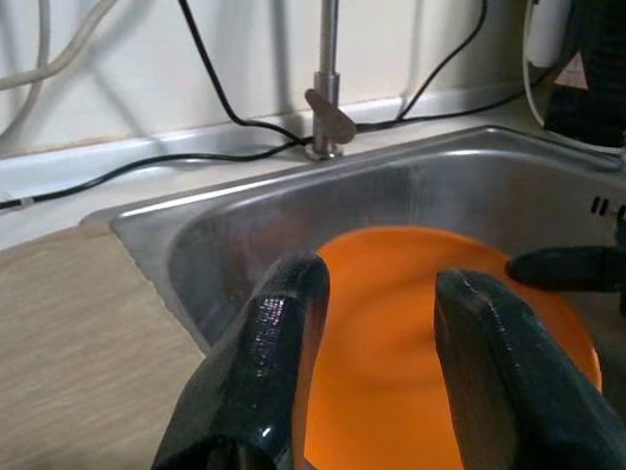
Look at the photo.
**Question:** How far away does the point at column 255, row 254 sit from the point where this was shot?
**Answer:** 0.460 meters

**Question:** Compute the depth of the point at column 140, row 97 in camera coordinates.
**Answer:** 0.463 meters

**Question:** distance from camera to the point at column 151, row 262?
**Answer:** 0.346 meters

**Question:** How far is the point at column 63, row 72 from where the picture was taken?
**Answer:** 0.416 meters

**Question:** What's the z-distance of the point at column 441, row 150 from the camera?
**Answer:** 0.572 meters

**Question:** Looking at this photo, what's the depth of the point at column 607, row 407?
**Answer:** 0.058 meters

**Question:** Tell me the distance from the camera to the point at column 602, row 134.
**Answer:** 0.565 meters

